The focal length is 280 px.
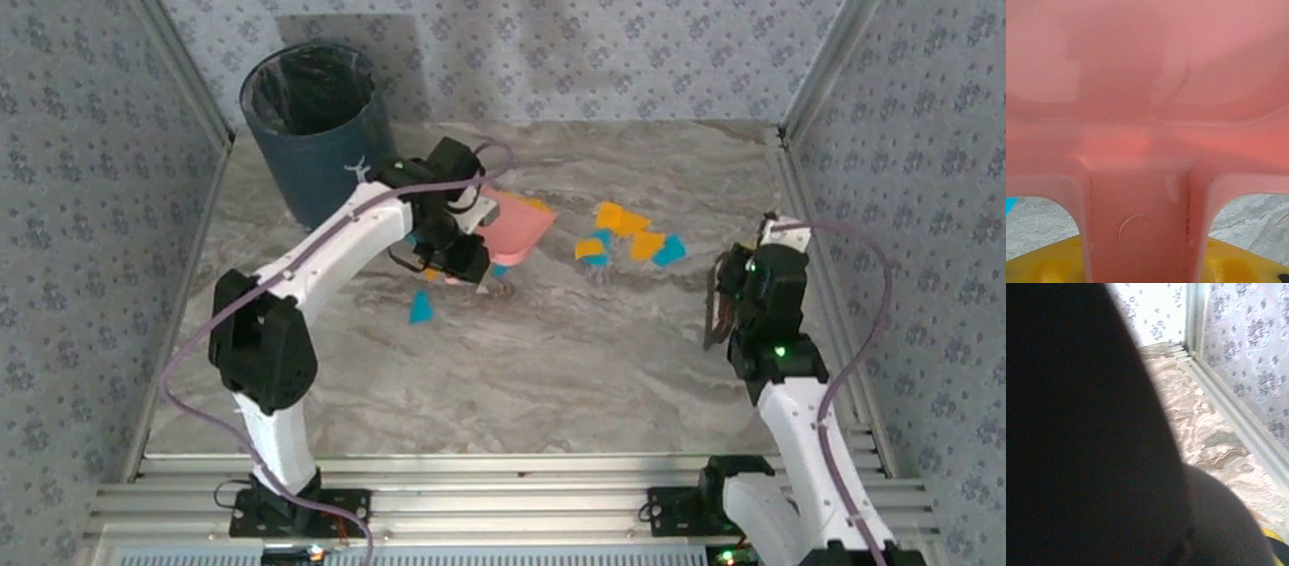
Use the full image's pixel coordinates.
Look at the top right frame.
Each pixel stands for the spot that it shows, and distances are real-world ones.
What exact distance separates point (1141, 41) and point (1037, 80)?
0.033m

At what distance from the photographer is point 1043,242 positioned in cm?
23.2

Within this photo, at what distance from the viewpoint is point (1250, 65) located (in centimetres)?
8.4

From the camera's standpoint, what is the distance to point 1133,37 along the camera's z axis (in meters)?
0.078

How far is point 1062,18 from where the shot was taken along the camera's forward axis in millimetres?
75

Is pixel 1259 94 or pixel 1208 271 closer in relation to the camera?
pixel 1208 271

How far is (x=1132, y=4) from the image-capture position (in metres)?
0.075

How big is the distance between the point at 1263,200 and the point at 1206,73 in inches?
9.10

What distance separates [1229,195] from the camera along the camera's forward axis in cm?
5.4

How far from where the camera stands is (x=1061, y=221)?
232 mm

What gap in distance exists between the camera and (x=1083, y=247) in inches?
2.18

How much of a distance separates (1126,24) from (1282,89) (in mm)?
50

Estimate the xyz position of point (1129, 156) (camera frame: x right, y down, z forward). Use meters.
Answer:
(-0.004, 0.003, 0.059)

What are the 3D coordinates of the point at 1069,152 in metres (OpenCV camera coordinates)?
(-0.017, 0.002, 0.060)

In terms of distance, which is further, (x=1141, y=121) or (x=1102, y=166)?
(x=1141, y=121)

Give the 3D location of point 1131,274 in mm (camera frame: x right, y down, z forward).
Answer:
(-4, 29, 59)

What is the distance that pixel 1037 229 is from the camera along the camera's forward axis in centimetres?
22.8

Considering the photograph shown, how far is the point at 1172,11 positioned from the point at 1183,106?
0.027 m

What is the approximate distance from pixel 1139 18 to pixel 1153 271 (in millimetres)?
64
